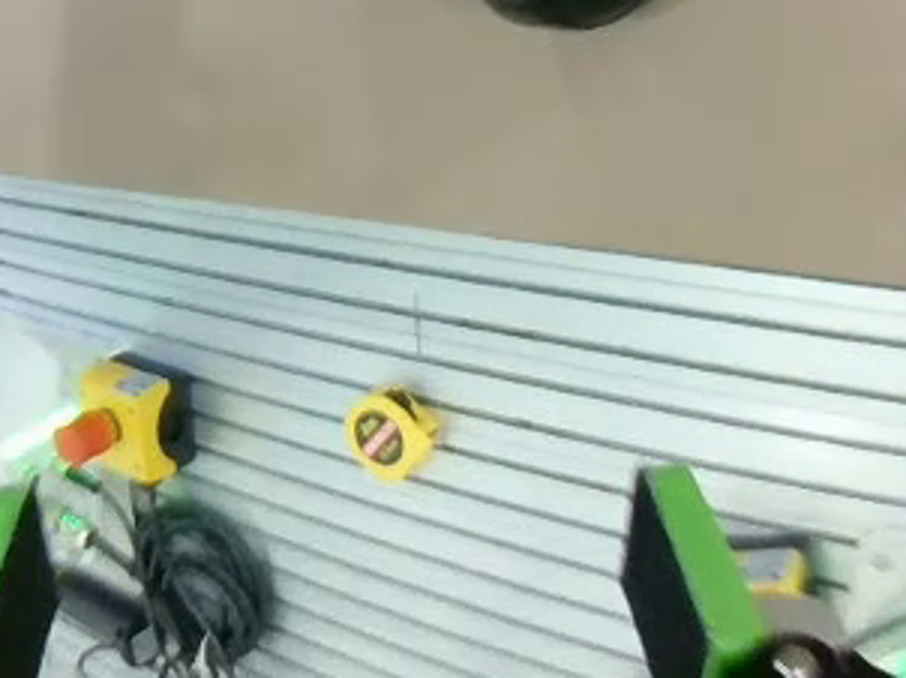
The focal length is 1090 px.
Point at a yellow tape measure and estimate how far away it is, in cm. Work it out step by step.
Pixel: (391, 424)
Endpoints: (360, 402), (421, 463)
Size in the image = √((421 − 360)² + (463 − 402)²) = 86 px
True size ≈ 5.8 cm
Distance = focal length × true size / size in the image = 1090 × 5.8 / 86 = 73.5 cm
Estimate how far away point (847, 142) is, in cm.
37.6
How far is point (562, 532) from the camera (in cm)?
65.8
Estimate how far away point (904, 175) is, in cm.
36.4
